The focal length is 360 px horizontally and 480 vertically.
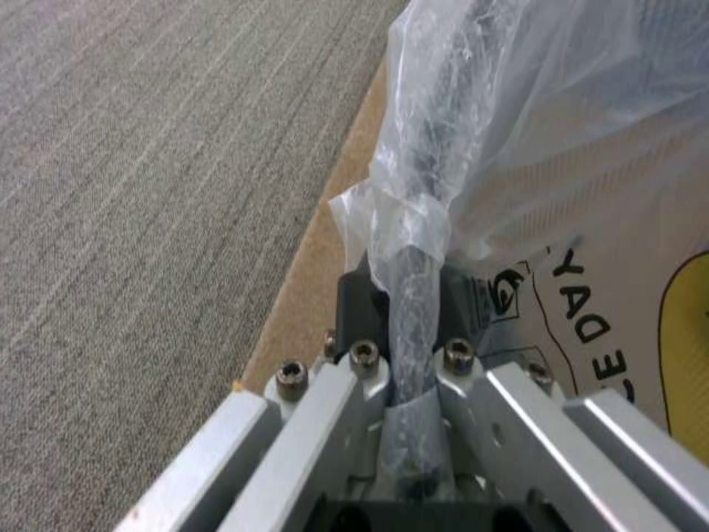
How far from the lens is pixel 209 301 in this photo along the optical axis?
438 millimetres

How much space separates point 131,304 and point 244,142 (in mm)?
242

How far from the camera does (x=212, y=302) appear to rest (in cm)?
43.9

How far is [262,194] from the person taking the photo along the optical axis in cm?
51.7

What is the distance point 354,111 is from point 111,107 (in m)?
0.402

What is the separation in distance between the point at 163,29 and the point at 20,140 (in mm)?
288

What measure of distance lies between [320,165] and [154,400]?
321 millimetres

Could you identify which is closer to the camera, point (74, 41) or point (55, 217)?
point (55, 217)

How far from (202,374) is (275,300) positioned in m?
0.103

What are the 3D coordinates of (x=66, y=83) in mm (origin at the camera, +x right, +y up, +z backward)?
(-493, 239, -612)

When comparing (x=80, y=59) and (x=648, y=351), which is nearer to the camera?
(x=648, y=351)

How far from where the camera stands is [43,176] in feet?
1.695

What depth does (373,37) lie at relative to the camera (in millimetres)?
709

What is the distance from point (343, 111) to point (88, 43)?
1.637 feet

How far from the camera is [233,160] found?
0.545 m

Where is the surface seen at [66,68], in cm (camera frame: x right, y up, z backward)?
(-50.7, 26.6, -63.1)

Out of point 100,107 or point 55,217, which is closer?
point 55,217

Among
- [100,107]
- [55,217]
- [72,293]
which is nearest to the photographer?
[72,293]

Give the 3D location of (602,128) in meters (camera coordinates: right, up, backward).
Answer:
(0.119, 0.050, -0.171)

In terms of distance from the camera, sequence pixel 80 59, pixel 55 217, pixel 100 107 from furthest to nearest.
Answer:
1. pixel 80 59
2. pixel 100 107
3. pixel 55 217

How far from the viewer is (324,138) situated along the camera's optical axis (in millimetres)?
574

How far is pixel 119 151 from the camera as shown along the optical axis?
1.785ft

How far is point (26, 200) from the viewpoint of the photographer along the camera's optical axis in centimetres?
49.6
